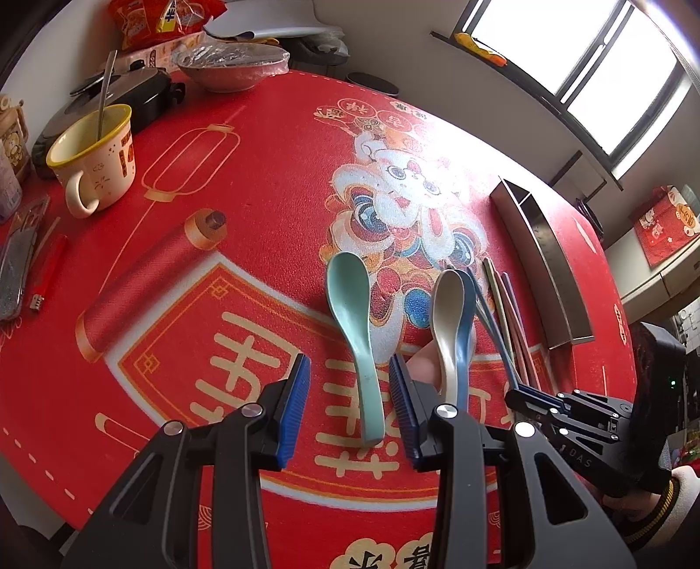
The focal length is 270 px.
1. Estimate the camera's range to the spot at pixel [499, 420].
20.5 cm
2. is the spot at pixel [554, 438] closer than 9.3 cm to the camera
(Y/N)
N
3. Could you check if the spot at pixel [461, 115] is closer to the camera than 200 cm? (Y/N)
Y
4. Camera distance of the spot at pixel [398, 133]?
39.1 cm
